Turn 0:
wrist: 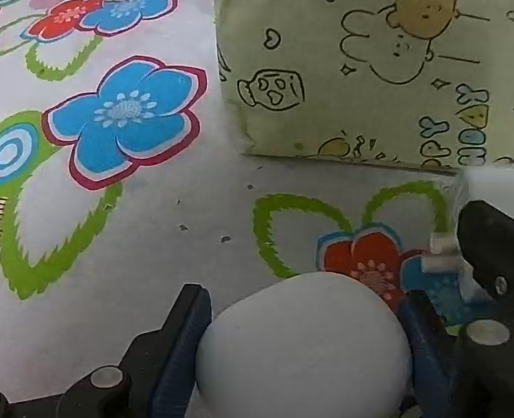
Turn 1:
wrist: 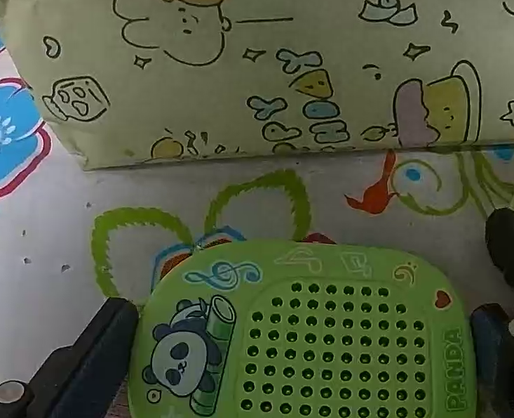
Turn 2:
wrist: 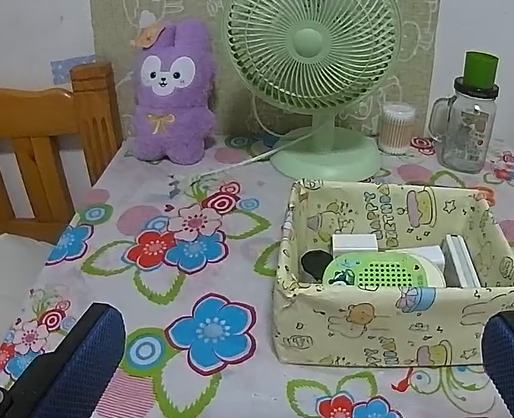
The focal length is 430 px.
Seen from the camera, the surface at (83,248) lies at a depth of 49.6 centimetres.
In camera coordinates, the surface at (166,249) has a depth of 49.3 centimetres.
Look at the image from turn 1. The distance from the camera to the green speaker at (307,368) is 10.2 centimetres.
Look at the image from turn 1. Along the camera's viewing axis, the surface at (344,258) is 11.9 centimetres out.
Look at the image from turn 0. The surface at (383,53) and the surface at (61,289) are 13.7 centimetres apart.
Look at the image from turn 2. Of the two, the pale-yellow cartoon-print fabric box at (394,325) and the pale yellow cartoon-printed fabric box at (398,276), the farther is the pale yellow cartoon-printed fabric box.
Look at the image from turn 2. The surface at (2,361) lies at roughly 34.8 centimetres from the camera.
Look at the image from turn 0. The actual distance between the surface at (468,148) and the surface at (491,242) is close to 6.4 centimetres.
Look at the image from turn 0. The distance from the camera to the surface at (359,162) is 16.7 centimetres.
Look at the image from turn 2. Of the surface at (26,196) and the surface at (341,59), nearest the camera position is the surface at (341,59).
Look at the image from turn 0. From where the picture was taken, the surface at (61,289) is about 14.5 centimetres away.
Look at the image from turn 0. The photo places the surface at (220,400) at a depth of 9.3 centimetres.
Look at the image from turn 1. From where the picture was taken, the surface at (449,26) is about 10.0 centimetres away.
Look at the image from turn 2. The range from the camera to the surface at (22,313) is 40.2 centimetres.
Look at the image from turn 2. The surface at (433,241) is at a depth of 42.8 centimetres.
